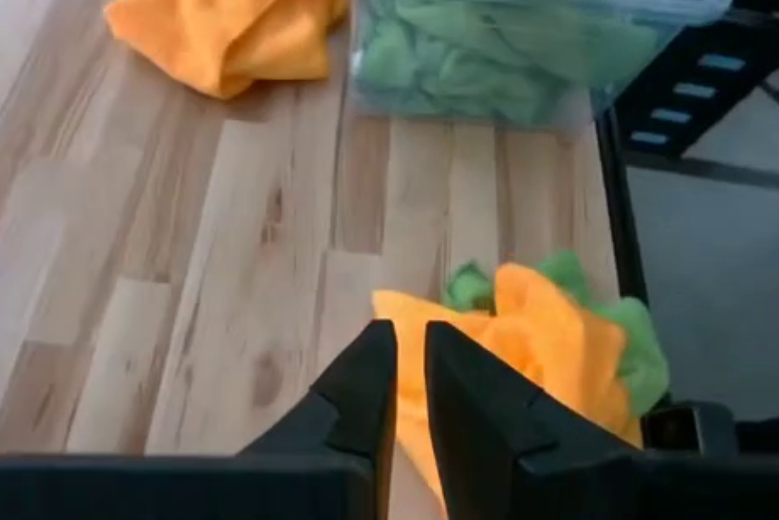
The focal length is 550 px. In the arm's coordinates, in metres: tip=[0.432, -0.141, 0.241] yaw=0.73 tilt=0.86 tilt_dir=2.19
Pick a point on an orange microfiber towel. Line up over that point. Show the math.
Orange microfiber towel: at (227, 22)
Spot straight below the gripper: (330, 487)
Gap right in the image ≈ -0.095 m
Gap up in the image ≈ 0.328 m
Image right, in the arm's axes = (cos(yaw), sin(yaw)) = (cos(0.73), sin(0.73)) = (0.745, 0.667)
Image up, in the arm's axes = (-sin(yaw), cos(yaw)) = (-0.667, 0.745)
Move = gap right × image right + gap up × image up = -0.095 × (0.745, 0.667) + 0.328 × (-0.667, 0.745) = (-0.290, 0.181) m
New position = tip + move = (0.432, -0.141) + (-0.290, 0.181) = (0.142, 0.040) m
Length of the move = √((-0.290)² + 0.181²) = 0.342 m
Lined up before the move (within 0.02 m)? 0.342 ≥ 0.02, so no
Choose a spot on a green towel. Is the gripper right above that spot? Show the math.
Green towel: at (468, 290)
Spot straight below the gripper: (330, 487)
Gap right in the image ≈ 0.091 m
Gap up in the image ≈ 0.128 m
Image right, in the arm's axes = (cos(yaw), sin(yaw)) = (cos(0.73), sin(0.73)) = (0.745, 0.667)
Image up, in the arm's axes = (-sin(yaw), cos(yaw)) = (-0.667, 0.745)
Move = gap right × image right + gap up × image up = 0.091 × (0.745, 0.667) + 0.128 × (-0.667, 0.745) = (-0.018, 0.156) m
New position = tip + move = (0.432, -0.141) + (-0.018, 0.156) = (0.414, 0.015) m
Length of the move = √((-0.018)² + 0.156²) = 0.157 m
Lined up (within 0.02 m)? 0.157 ≥ 0.02, so no
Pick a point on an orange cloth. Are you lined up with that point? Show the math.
Orange cloth: at (551, 339)
Spot straight below the gripper: (330, 487)
Gap right in the image ≈ 0.107 m
Gap up in the image ≈ 0.064 m
Image right, in the arm's axes = (cos(yaw), sin(yaw)) = (cos(0.73), sin(0.73)) = (0.745, 0.667)
Image up, in the arm's axes = (-sin(yaw), cos(yaw)) = (-0.667, 0.745)
Move = gap right × image right + gap up × image up = 0.107 × (0.745, 0.667) + 0.064 × (-0.667, 0.745) = (0.037, 0.119) m
New position = tip + move = (0.432, -0.141) + (0.037, 0.119) = (0.469, -0.022) m
Length of the move = √(0.037² + 0.119²) = 0.125 m
Lined up (within 0.02 m)? 0.125 ≥ 0.02, so no
